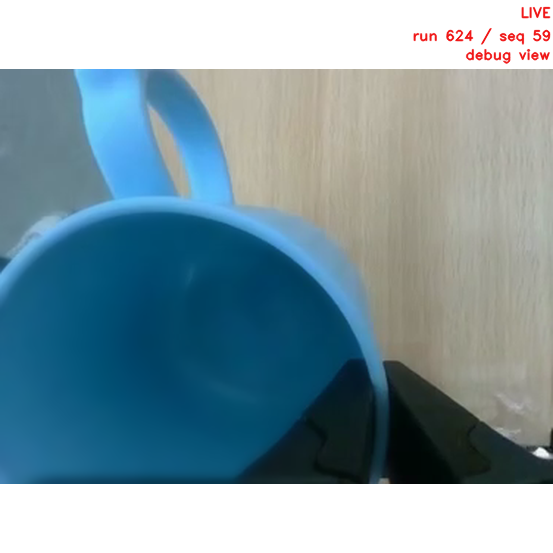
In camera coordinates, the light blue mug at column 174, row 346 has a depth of 15 centimetres.
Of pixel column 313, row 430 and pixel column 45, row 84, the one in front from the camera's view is pixel column 313, row 430.
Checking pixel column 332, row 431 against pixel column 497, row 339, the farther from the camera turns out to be pixel column 497, row 339.
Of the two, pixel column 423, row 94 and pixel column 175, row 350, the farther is pixel column 423, row 94.
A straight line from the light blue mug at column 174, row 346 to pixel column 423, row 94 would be 15 centimetres long.
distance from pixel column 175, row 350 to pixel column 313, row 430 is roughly 9 centimetres
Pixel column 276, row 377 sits 15 centimetres from the camera.
